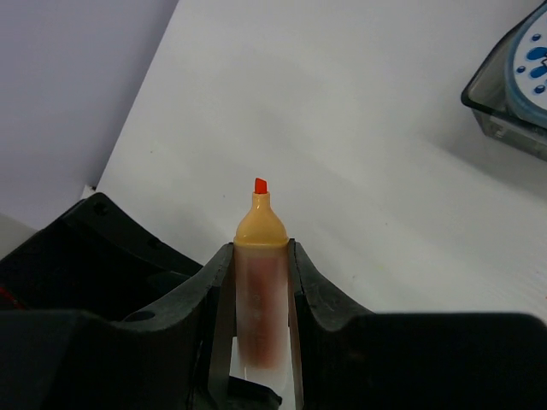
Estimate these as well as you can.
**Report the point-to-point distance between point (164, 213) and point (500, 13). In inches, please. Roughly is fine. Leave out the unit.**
15

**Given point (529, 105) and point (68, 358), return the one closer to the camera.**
point (68, 358)

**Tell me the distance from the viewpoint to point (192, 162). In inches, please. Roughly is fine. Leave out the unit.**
16

